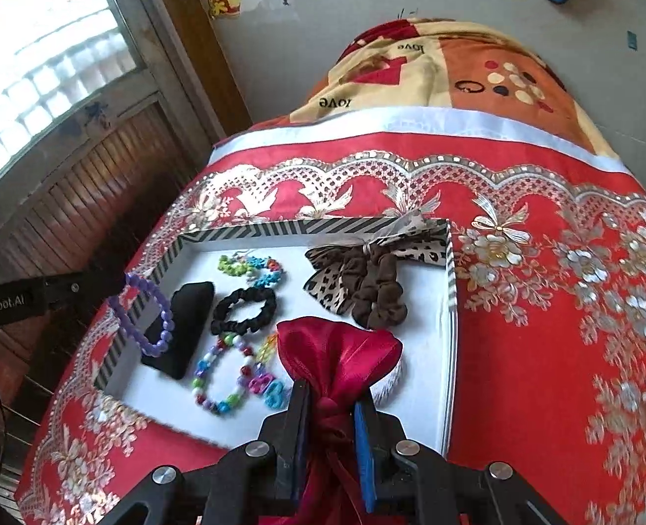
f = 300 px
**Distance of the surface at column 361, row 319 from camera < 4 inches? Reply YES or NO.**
NO

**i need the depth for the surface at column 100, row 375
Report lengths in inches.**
9.5 inches

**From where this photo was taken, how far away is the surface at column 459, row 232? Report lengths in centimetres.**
29.8 centimetres

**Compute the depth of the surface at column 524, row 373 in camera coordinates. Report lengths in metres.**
0.182 metres

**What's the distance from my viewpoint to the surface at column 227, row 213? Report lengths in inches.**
17.4 inches

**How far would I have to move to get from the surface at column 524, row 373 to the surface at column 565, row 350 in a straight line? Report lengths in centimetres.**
4.8 centimetres

